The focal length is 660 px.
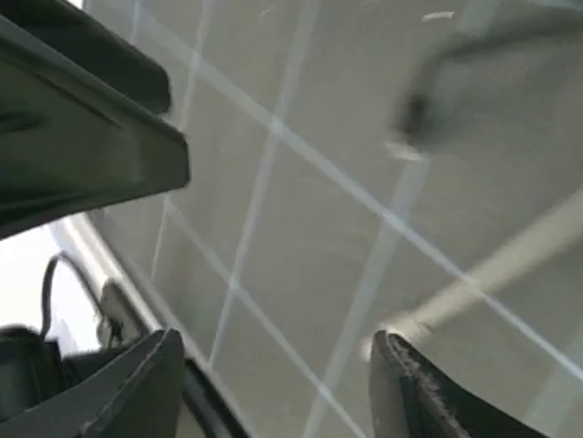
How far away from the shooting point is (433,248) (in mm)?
285

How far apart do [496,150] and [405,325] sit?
0.091 meters

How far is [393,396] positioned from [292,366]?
0.851 feet

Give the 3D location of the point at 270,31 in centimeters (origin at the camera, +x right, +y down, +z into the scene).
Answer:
(-1.2, -10.4, 37.4)

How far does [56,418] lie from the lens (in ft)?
0.290

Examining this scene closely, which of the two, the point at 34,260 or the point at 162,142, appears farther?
the point at 34,260

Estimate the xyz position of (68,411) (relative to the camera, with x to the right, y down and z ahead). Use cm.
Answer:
(-3.1, 2.7, 9.1)

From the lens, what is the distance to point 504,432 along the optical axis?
9.0cm

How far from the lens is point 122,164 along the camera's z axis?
146 mm

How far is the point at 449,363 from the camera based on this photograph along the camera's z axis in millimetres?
281

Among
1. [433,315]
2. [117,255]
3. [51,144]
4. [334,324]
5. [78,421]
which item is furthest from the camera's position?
[117,255]

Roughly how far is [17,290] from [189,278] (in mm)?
412

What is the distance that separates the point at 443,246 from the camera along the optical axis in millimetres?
279

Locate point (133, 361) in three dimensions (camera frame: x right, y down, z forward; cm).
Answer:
(-2.8, 2.6, 11.6)

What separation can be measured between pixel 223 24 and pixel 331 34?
108 mm

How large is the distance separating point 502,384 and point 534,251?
5.6 cm

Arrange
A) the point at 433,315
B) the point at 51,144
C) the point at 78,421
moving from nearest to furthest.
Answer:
1. the point at 78,421
2. the point at 51,144
3. the point at 433,315

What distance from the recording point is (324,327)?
1.149 feet

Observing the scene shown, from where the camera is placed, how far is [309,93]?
1.145 feet

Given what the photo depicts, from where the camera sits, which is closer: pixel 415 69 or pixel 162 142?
pixel 162 142

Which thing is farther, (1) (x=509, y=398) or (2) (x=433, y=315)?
(2) (x=433, y=315)

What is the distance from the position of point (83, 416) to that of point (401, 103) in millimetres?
234

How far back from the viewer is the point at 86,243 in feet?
2.067
